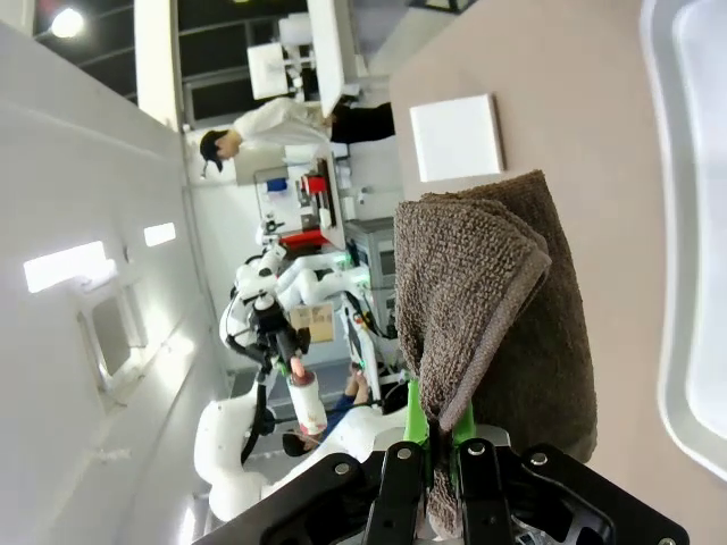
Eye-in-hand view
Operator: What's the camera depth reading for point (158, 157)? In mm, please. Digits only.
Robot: 4352
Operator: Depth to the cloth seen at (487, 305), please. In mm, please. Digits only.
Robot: 110
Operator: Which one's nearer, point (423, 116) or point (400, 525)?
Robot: point (400, 525)
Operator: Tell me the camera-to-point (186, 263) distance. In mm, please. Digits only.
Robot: 4868
